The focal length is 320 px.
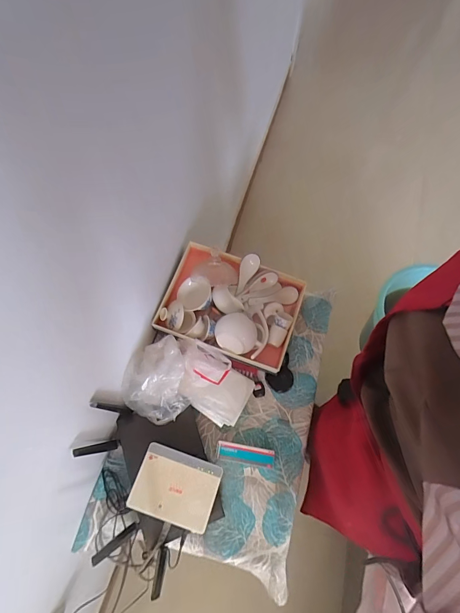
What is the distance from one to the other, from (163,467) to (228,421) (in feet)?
0.463

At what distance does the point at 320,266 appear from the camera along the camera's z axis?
215.5 centimetres

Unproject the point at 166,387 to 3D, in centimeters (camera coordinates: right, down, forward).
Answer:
(-11.4, 14.6, 57.9)

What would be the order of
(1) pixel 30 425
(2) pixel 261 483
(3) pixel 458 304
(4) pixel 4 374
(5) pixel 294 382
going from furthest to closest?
(1) pixel 30 425 → (4) pixel 4 374 → (5) pixel 294 382 → (2) pixel 261 483 → (3) pixel 458 304

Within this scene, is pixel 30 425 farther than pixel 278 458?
Yes

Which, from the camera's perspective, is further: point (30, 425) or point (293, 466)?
point (30, 425)

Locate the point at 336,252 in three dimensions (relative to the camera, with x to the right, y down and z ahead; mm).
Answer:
(718, -361, 2173)

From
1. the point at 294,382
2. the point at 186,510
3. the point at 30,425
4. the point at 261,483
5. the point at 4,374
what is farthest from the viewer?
the point at 30,425

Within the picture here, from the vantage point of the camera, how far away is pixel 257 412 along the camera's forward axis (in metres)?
0.674

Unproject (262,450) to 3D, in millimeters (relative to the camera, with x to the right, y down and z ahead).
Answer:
(62, 280, 626)

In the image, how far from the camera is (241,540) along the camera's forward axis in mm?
592

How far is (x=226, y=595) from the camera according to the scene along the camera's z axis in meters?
1.009

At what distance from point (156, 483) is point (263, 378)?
0.284m

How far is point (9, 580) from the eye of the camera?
4.334 ft

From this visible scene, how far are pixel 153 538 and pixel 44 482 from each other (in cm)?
100.2

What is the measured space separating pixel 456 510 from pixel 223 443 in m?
0.553

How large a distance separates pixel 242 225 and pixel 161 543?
1.515 metres

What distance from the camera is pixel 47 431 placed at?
1219 mm

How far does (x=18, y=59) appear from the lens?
30.7cm

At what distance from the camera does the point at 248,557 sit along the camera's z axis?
582mm

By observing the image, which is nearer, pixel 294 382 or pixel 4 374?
pixel 294 382

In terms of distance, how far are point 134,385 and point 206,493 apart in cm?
22.8

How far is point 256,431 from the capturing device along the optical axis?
2.167 ft
